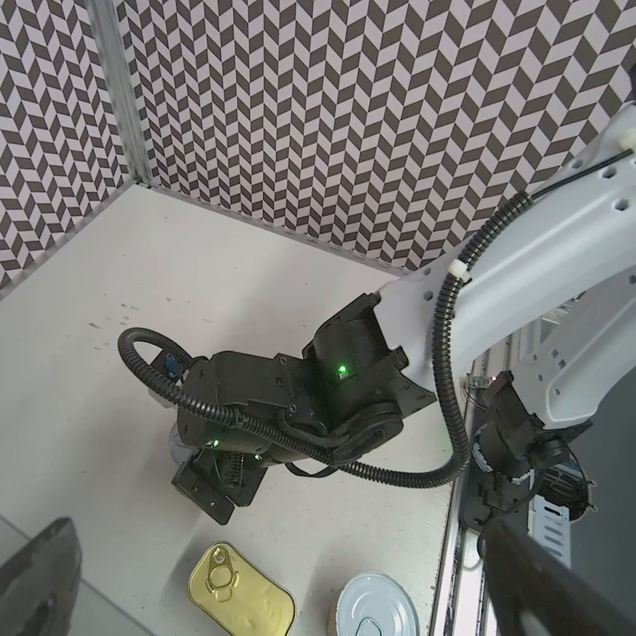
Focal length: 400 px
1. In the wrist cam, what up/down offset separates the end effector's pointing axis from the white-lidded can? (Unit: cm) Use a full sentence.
In the gripper frame, the white-lidded can's up/down displacement from the approach line is 30 cm down.
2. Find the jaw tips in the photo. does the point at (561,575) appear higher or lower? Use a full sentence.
In the photo, the point at (561,575) appears lower than the jaw tips.
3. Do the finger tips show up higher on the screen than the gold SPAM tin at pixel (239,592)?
Yes.
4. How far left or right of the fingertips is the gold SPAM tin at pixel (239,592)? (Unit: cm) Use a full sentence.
The left-right offset of the gold SPAM tin with respect to the end effector is 3 cm left.
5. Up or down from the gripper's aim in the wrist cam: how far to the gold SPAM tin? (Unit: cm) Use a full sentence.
In the wrist camera image, the vertical offset of the gold SPAM tin from the gripper's pointing line is 30 cm down.
